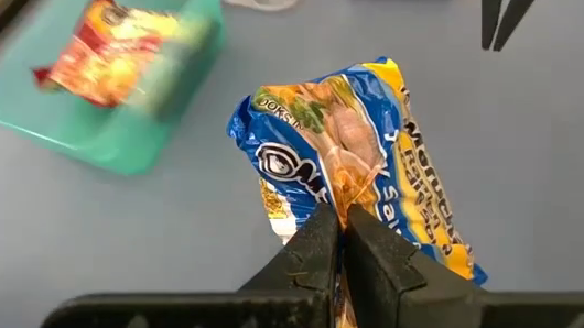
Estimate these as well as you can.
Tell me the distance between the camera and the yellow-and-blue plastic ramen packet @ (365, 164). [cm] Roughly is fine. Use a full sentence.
Relative to the camera, the yellow-and-blue plastic ramen packet @ (365, 164) sits at a depth of 12cm.
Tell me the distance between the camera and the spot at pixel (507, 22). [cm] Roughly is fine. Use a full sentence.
Relative to the camera, the spot at pixel (507, 22) sits at a depth of 19cm.
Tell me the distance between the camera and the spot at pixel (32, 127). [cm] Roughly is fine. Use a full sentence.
Relative to the camera, the spot at pixel (32, 127) sits at a depth of 30cm.
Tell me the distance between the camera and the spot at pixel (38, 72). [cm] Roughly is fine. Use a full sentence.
Relative to the camera, the spot at pixel (38, 72) sits at a depth of 30cm.
